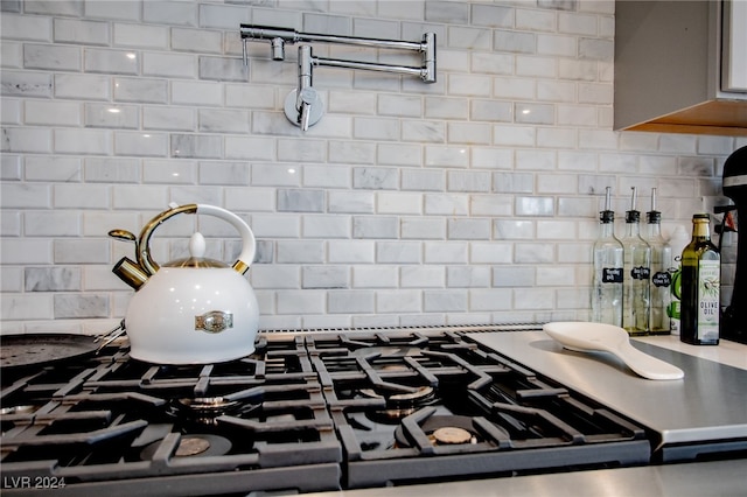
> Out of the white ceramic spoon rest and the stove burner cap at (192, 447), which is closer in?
stove burner cap
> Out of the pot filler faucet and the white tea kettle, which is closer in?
white tea kettle
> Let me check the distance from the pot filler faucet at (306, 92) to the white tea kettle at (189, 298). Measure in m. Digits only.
0.46
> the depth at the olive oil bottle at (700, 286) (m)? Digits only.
1.31
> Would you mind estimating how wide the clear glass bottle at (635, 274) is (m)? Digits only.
0.06
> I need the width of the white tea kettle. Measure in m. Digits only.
0.20
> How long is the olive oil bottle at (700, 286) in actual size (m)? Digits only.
0.25
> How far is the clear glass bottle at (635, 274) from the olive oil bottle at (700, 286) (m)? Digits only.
0.16
